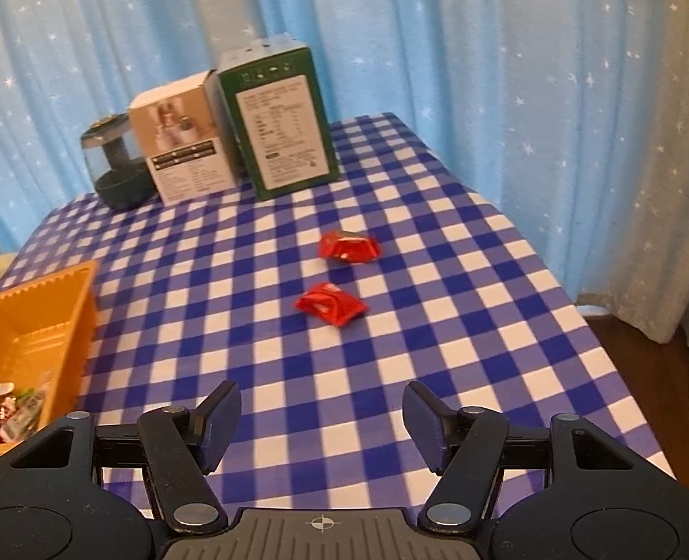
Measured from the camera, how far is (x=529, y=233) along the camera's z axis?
1003 millimetres

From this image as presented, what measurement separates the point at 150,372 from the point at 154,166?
388 mm

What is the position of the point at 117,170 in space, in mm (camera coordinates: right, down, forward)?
(-410, -201, 692)

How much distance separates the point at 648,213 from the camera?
966 mm

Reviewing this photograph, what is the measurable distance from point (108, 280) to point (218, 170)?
0.809ft

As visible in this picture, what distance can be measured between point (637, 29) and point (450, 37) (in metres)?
0.440

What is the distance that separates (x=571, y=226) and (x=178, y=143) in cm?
90.6

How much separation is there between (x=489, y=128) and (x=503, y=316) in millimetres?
627

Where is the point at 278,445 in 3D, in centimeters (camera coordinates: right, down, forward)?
(-5.2, 13.2, 32.5)

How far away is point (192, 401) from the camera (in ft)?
1.219

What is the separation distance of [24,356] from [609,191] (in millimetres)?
1243

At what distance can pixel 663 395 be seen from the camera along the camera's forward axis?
1004mm

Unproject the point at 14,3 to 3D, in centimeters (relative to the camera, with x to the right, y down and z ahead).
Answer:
(-81.1, -70.4, 66.9)

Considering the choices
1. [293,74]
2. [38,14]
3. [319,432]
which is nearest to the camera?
[319,432]

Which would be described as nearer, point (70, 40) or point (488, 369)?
point (488, 369)

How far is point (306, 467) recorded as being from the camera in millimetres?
307

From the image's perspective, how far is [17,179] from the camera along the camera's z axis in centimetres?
106.8

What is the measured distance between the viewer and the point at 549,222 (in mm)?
963

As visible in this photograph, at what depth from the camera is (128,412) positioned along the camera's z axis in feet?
1.218

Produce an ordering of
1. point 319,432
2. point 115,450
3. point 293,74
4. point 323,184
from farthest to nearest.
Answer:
1. point 323,184
2. point 293,74
3. point 319,432
4. point 115,450

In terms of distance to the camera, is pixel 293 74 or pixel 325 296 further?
pixel 293 74

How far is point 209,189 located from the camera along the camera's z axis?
2.224ft

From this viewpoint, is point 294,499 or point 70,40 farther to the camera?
point 70,40
